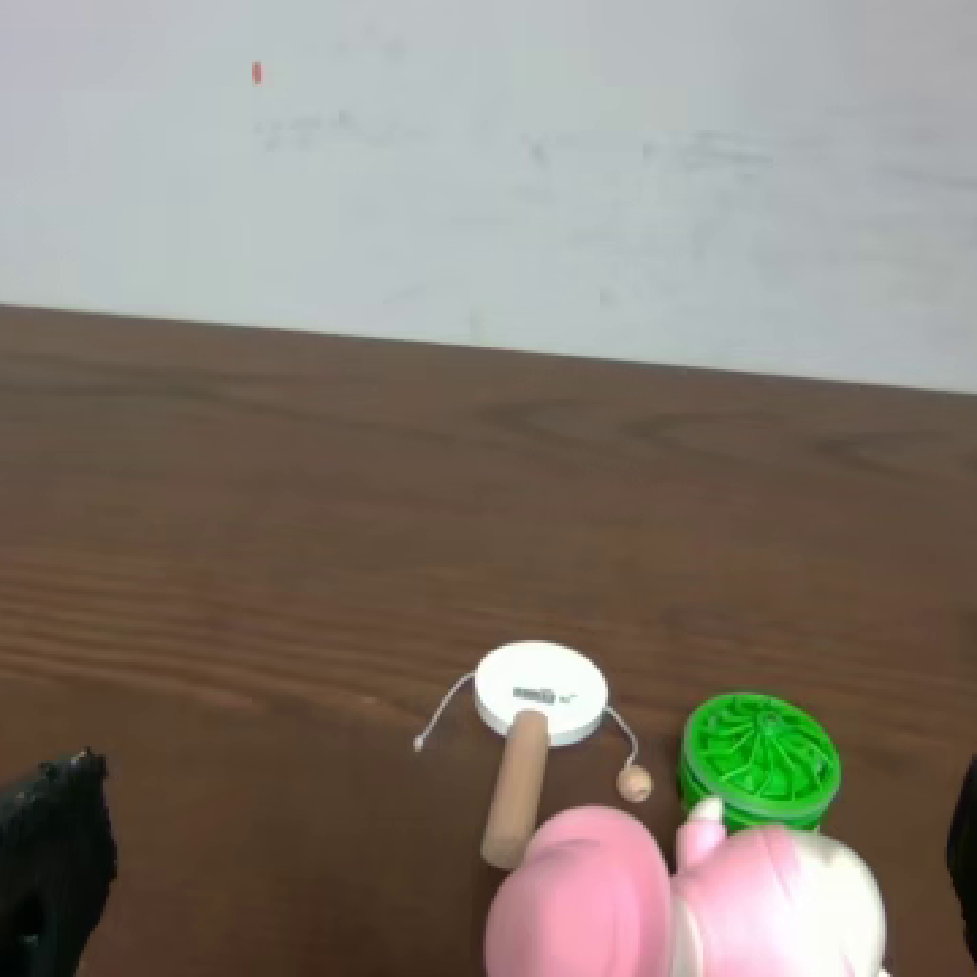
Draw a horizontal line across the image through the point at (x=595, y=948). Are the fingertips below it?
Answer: No.
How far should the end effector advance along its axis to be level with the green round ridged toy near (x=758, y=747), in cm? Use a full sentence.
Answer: Moving straight along its axis, the tool tip reaches the level of the green round ridged toy near (x=758, y=747) after 15.5cm.
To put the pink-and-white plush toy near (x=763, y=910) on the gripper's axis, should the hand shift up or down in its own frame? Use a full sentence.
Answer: For pointing at the pink-and-white plush toy near (x=763, y=910), the required vertical shift in the gripper's own frame is down.
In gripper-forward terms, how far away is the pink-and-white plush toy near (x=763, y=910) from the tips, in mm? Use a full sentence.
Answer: The along-axis distance from the fingertips to the pink-and-white plush toy near (x=763, y=910) works out to 83mm.
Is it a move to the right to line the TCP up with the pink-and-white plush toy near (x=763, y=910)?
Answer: Yes.
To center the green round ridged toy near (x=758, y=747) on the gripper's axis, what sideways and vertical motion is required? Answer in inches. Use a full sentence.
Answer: The alignment correction needed for the green round ridged toy near (x=758, y=747) in the end effector's frame is 3.1in to the right and 5.2in down.
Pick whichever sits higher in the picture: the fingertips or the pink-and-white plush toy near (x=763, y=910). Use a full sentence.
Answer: The fingertips are higher in the picture.
